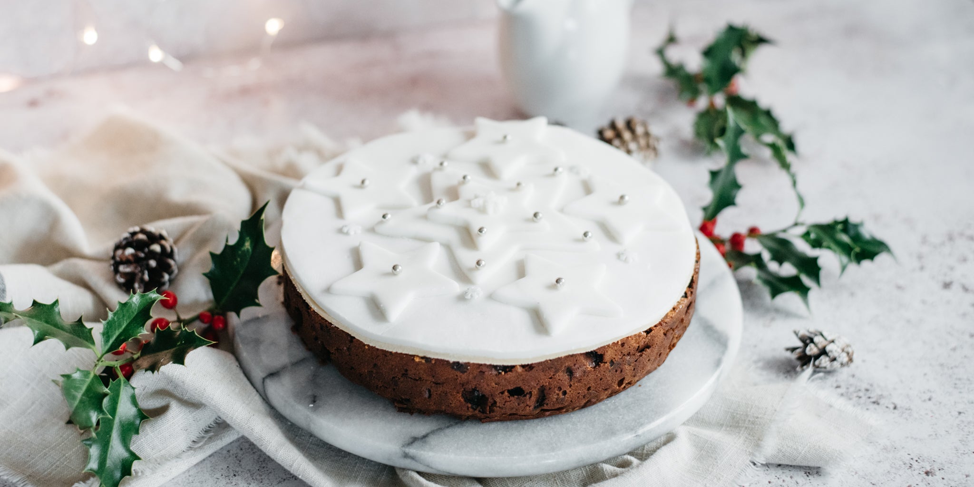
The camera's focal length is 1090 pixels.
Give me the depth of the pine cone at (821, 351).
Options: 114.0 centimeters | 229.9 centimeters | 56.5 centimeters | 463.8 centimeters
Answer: 56.5 centimeters
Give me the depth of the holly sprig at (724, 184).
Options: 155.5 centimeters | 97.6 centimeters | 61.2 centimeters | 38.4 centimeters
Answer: 61.2 centimeters
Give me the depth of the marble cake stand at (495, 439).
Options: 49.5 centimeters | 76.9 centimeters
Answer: 49.5 centimeters
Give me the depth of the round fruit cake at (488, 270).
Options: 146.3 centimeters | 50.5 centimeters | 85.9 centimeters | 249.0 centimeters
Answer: 50.5 centimeters
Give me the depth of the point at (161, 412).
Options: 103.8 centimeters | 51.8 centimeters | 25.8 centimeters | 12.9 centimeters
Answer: 51.8 centimeters
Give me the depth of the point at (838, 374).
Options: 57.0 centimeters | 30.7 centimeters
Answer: 57.0 centimeters
